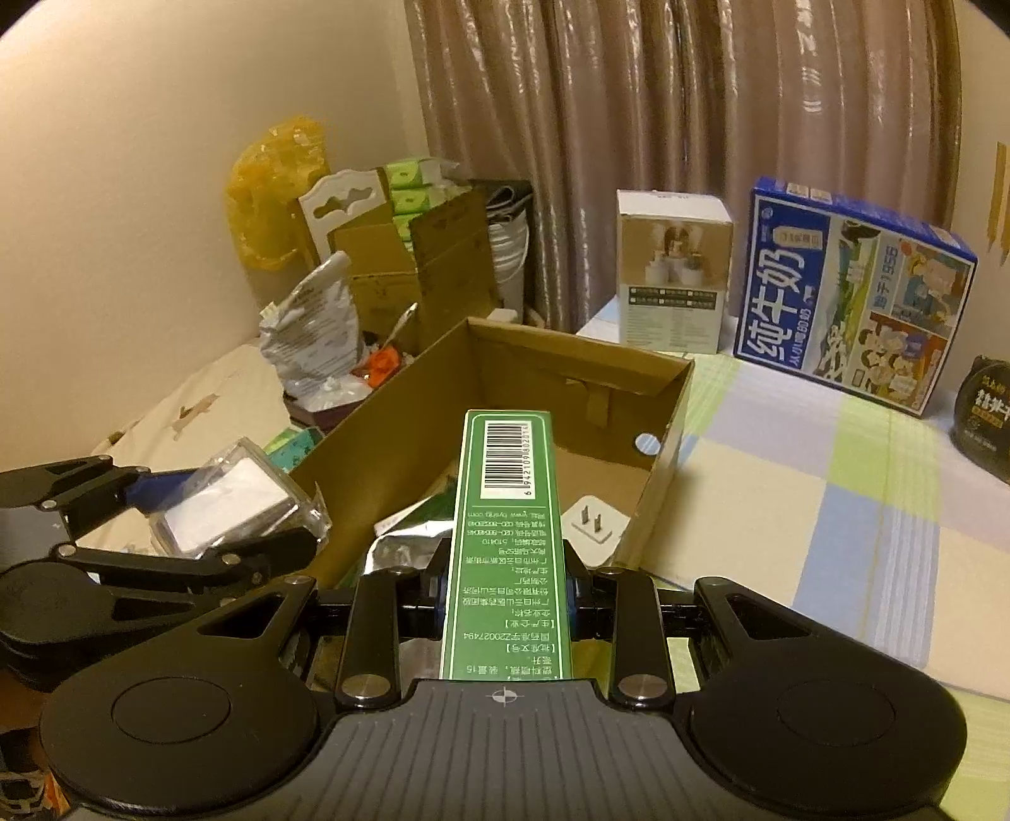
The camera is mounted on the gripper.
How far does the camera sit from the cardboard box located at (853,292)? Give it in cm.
40.3 centimeters.

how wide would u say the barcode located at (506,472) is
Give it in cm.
1.4 centimeters.

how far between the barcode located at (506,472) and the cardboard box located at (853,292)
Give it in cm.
50.9 centimeters.

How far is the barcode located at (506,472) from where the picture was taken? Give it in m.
0.127 meters.

